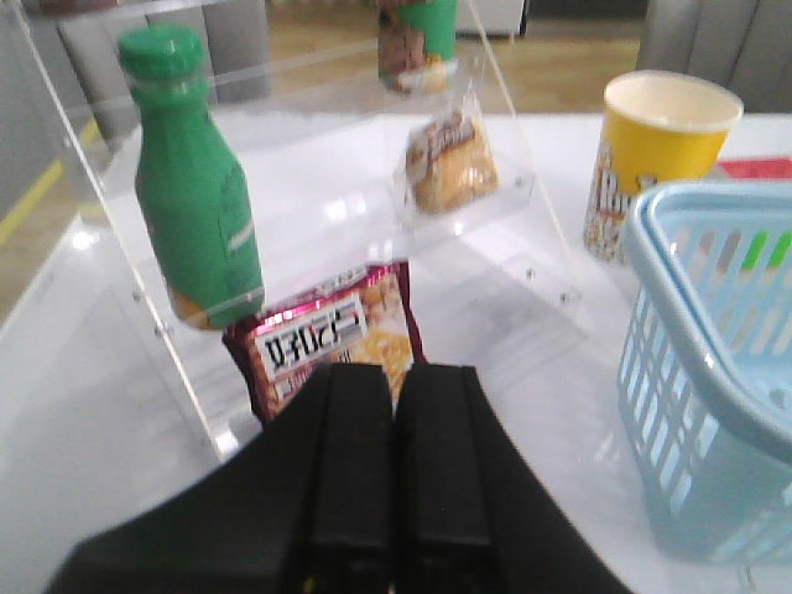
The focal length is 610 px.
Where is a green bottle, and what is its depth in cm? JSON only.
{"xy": [191, 188], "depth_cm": 35.5}
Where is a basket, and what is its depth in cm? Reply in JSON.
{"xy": [705, 370], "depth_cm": 30.2}
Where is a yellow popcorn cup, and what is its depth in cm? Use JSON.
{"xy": [652, 123], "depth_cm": 52.5}
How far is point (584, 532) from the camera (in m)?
0.426
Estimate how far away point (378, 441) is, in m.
0.090
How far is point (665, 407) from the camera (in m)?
0.402
